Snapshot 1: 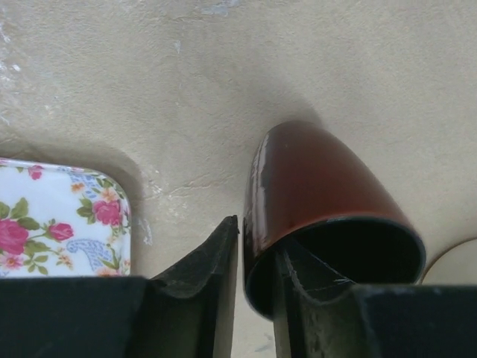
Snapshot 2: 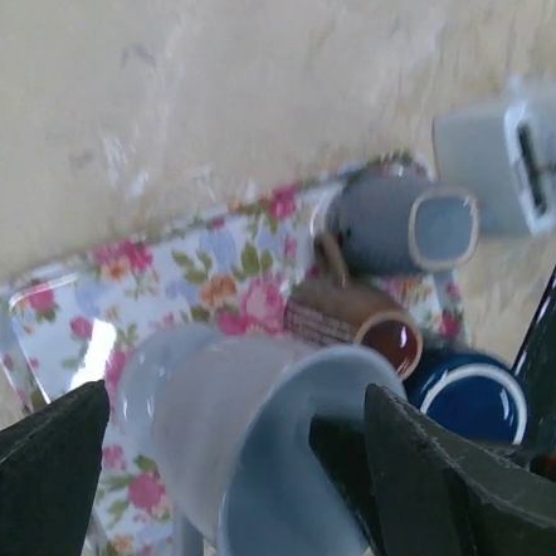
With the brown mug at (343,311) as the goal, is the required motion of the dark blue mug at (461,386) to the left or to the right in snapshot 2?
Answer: left
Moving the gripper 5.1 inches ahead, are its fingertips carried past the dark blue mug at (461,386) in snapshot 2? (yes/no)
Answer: Yes.
